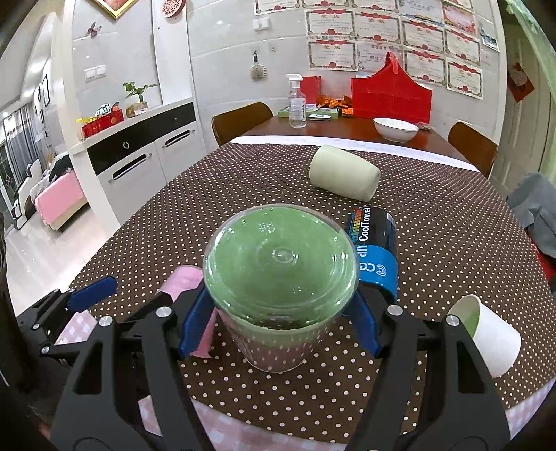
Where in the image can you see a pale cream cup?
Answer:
344,172
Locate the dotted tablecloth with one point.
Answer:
243,180
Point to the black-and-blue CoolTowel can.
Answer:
377,243
